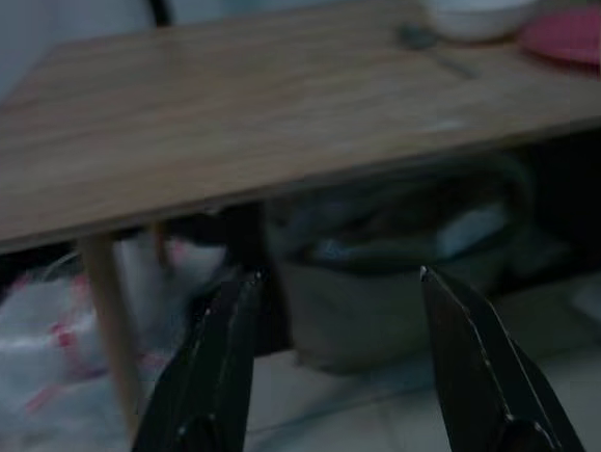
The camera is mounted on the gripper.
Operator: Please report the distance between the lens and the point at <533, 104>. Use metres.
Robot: About 0.385 m.
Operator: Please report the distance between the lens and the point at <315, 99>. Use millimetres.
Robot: About 425 mm.
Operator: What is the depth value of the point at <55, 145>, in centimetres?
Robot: About 40.5 cm.
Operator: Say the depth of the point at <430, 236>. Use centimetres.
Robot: About 63.1 cm.
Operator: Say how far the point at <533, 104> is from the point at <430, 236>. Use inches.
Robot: About 10.9 in.
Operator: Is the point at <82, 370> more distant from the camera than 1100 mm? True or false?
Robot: False.
